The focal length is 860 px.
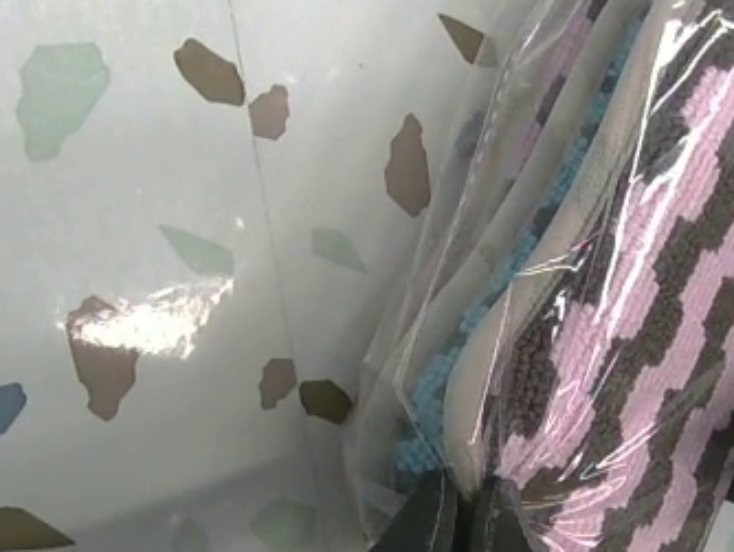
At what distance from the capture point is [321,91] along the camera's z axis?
172 millimetres

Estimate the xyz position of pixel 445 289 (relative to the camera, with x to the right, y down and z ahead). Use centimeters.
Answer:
(1.4, 0.2, 15.1)

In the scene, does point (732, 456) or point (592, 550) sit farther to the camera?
point (732, 456)

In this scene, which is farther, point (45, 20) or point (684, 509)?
point (684, 509)

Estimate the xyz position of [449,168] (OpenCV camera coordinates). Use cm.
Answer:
(1.8, -2.4, 19.2)

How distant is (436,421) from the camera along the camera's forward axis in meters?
0.141

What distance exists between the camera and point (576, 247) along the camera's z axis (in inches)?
5.71

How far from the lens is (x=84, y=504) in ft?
0.506

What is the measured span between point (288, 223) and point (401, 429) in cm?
4.9

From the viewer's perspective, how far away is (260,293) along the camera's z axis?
16.9 centimetres

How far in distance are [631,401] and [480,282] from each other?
0.036 metres

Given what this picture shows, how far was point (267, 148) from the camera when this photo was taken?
0.547 feet

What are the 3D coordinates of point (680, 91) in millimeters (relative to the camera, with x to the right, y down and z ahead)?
(55, -33, 149)

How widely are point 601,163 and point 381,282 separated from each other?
0.187 ft

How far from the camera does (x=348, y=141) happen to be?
0.579 feet

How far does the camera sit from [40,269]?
0.147 m

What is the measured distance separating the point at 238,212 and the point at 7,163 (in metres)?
0.038

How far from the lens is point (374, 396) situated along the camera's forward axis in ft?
0.485

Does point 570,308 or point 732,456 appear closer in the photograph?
point 570,308

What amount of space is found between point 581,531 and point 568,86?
3.21 inches

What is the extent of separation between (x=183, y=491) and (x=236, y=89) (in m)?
0.074
